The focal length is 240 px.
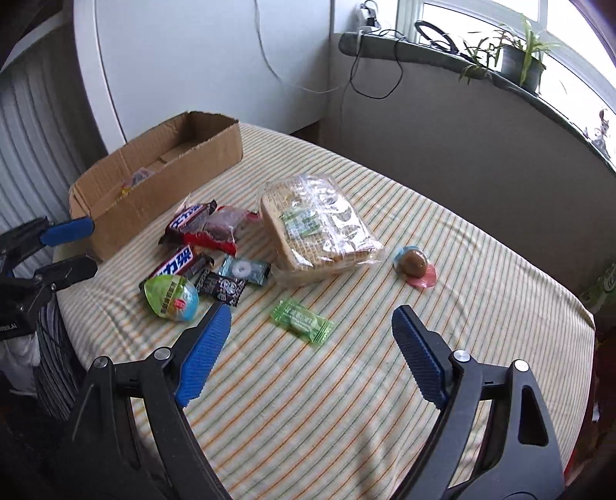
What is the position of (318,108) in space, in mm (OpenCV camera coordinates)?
(31, -445, 689)

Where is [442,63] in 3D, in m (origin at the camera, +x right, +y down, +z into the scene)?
(0.327, -0.445, 0.386)

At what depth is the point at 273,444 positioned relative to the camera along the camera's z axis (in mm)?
122

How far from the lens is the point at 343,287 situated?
0.207 metres

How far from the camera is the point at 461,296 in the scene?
197 millimetres

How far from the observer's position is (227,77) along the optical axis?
0.399m

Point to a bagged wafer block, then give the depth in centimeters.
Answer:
[319, 227], 20.4 centimeters

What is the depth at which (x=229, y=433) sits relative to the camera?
124 millimetres

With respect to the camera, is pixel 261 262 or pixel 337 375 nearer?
pixel 337 375

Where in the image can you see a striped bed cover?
[462,308]

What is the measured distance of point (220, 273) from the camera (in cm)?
20.8

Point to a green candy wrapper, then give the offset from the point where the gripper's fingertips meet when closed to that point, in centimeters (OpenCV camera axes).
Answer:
[302, 323], offset (-0.7, 2.7, 5.3)

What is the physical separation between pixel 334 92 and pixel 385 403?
30.61 inches

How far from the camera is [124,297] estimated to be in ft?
0.604

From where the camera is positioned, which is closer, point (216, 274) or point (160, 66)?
point (216, 274)

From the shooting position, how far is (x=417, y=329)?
0.276 feet

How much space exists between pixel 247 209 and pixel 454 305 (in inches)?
9.67

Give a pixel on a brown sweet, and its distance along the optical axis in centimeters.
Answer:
(415, 261), 20.7 centimeters

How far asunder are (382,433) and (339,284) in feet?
0.440

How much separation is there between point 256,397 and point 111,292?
188mm

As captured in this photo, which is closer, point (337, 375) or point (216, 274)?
point (337, 375)
